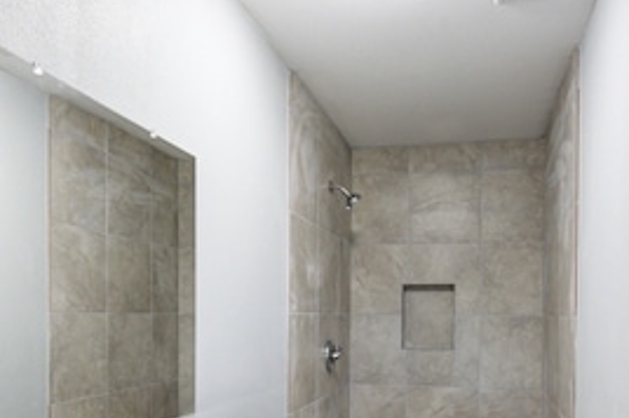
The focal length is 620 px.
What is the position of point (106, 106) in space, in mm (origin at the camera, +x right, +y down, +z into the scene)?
(-449, -208, 1431)

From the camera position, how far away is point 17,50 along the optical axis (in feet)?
3.94

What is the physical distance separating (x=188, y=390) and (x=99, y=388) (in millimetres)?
347

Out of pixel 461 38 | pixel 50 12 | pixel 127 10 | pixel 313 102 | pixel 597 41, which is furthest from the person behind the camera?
pixel 313 102

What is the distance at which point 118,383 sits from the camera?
1.38m

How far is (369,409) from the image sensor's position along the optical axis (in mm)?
3531

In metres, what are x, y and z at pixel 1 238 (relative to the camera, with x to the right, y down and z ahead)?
(-0.56, 0.06, 1.15)

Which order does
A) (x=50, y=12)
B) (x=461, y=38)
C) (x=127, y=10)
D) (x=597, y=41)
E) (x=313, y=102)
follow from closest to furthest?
(x=50, y=12) < (x=127, y=10) < (x=597, y=41) < (x=461, y=38) < (x=313, y=102)

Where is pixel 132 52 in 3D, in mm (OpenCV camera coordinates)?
(-420, -346, 1550)

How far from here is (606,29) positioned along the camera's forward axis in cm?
186

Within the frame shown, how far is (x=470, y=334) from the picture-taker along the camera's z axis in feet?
11.4

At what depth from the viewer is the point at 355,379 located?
3.58 meters

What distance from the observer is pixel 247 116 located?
7.21 ft

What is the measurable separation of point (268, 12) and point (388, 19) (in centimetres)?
40

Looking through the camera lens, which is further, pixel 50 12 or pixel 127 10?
pixel 127 10

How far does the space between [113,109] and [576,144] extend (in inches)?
65.5

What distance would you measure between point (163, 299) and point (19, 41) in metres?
0.67

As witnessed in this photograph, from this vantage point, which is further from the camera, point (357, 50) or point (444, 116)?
point (444, 116)

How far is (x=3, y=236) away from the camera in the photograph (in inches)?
45.5

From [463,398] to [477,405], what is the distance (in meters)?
0.09

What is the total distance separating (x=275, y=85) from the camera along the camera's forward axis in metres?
2.50

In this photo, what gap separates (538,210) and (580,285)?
1.39m

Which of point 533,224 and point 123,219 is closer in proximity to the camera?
point 123,219
